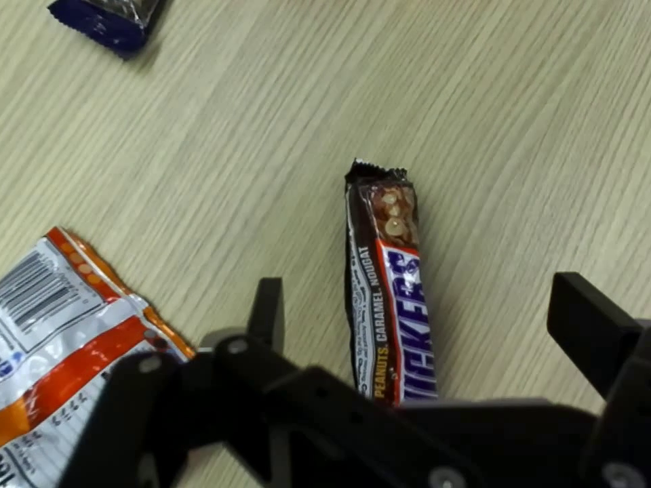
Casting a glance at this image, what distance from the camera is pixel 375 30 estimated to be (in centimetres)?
24.3

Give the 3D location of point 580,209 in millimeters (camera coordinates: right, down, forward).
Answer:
(115, -15, 225)

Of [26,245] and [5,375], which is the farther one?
[26,245]

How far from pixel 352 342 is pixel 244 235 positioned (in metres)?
0.070

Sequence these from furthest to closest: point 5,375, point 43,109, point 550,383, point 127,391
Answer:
1. point 43,109
2. point 550,383
3. point 5,375
4. point 127,391

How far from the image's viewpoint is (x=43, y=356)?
0.189m

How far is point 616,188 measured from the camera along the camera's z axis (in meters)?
0.225

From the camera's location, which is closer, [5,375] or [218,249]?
[5,375]

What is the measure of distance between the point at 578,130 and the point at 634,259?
6.4 centimetres

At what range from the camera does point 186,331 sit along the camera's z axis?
224 millimetres

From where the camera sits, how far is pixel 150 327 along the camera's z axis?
0.695 ft

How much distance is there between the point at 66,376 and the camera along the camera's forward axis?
0.187 m

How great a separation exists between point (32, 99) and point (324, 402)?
235mm

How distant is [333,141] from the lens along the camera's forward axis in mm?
236

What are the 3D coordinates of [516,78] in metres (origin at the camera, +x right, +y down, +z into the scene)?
(0.090, -0.079, 0.236)

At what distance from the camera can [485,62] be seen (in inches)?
9.37

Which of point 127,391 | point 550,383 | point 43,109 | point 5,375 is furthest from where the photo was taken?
point 43,109

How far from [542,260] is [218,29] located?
0.190 metres

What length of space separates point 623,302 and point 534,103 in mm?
99

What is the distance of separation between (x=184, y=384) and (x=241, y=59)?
0.181m

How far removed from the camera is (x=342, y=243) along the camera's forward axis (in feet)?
0.749

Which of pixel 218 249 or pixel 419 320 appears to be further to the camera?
pixel 218 249

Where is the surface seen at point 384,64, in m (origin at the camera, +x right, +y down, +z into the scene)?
(0.029, -0.087, 0.240)
